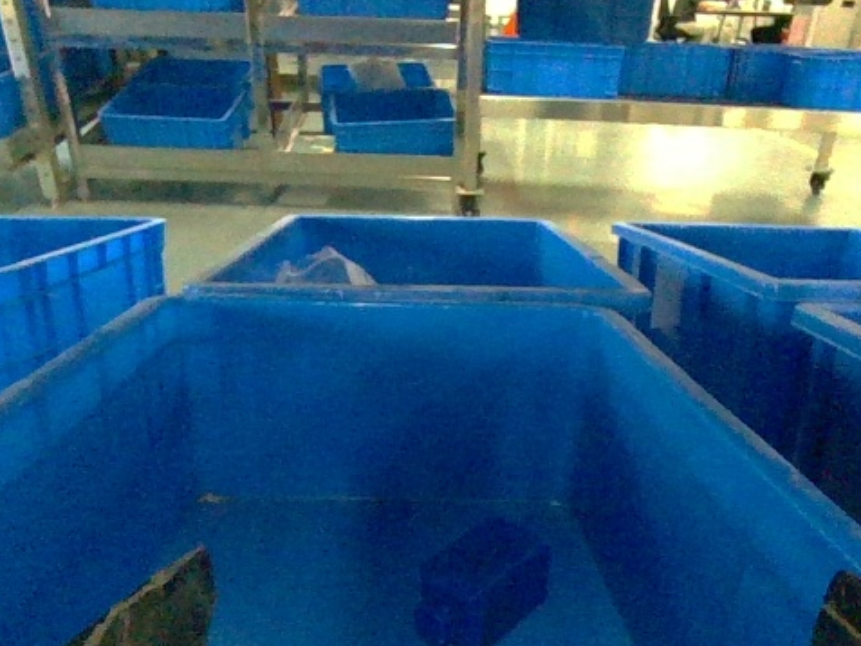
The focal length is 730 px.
- Is the large blue bin seen at (58, 507) located at the right of the gripper, in this picture? Format: JSON
- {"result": false}
- The large blue bin seen at (58, 507): how far in front of the fingers, along the direction the hand points (cm)? Format: JSON
- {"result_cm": 21}
